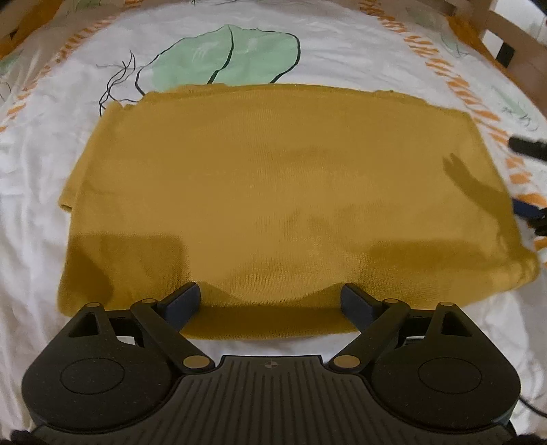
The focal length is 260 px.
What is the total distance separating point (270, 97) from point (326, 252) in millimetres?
147

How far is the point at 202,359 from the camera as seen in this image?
0.062m

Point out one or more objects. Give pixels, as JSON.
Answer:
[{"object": "white printed bedsheet", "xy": [40, 240]}]

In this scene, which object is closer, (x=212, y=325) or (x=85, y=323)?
(x=85, y=323)

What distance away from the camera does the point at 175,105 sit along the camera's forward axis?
19.8 centimetres

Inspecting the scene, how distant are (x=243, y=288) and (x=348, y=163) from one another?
0.116m

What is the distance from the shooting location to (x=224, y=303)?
0.420ft

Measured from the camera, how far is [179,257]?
0.138m

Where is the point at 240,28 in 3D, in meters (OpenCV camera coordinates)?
(-0.052, -0.343, 0.333)

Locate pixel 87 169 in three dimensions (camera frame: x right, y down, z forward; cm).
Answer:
(-15.0, -4.9, 16.4)

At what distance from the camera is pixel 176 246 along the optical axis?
141 mm

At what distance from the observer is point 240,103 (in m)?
0.200

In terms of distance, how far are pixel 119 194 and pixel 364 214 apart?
0.168 meters

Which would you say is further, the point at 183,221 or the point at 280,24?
the point at 280,24

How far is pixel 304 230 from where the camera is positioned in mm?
150

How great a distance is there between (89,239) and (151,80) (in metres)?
0.226

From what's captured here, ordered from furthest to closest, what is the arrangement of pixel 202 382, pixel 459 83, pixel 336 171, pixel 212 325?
pixel 459 83, pixel 336 171, pixel 212 325, pixel 202 382

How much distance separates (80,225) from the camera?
0.462ft
